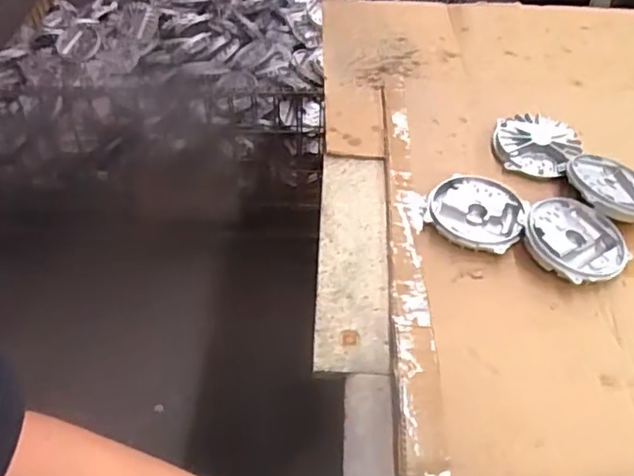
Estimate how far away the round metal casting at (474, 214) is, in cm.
67.1
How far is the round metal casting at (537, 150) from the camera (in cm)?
74.8
